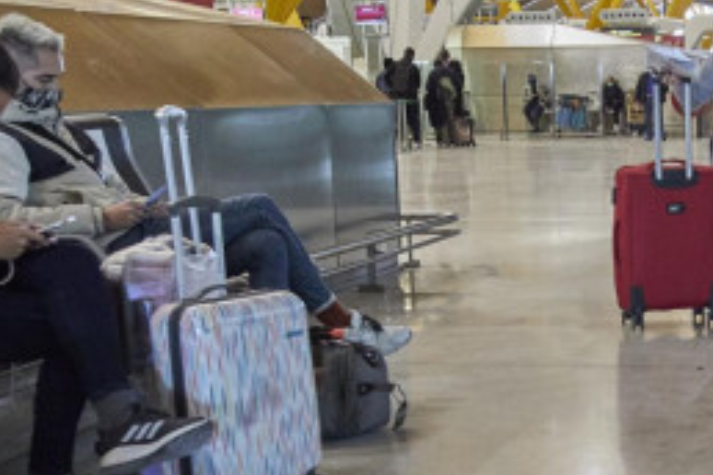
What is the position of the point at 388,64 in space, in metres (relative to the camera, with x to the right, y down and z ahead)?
(0.65, -3.44, 30.59)

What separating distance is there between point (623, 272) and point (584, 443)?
7.48 feet

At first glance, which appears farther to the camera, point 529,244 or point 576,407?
point 529,244

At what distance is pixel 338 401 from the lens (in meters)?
4.97

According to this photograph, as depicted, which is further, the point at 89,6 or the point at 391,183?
the point at 391,183

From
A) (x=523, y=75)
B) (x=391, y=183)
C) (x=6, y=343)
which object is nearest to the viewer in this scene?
(x=6, y=343)

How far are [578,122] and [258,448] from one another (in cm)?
3639

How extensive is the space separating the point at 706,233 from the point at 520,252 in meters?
3.52

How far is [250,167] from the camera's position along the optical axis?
7879 mm

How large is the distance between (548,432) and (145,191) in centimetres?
180

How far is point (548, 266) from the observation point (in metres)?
9.44

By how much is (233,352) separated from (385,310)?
3.89 m

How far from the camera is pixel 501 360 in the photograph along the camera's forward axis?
6.28 metres

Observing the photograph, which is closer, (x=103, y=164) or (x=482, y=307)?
(x=103, y=164)

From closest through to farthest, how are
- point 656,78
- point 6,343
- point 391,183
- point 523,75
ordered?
point 6,343
point 656,78
point 391,183
point 523,75

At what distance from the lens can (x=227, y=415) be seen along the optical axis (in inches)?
161

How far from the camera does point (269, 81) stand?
8.45 m

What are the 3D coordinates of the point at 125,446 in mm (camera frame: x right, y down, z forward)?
(-574, 524, 3892)

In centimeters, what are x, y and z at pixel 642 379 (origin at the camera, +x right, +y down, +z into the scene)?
(109, 54, 575)

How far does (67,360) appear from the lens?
416 centimetres

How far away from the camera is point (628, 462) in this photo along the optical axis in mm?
4492

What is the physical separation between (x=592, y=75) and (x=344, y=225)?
112ft

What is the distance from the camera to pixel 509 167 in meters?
22.3
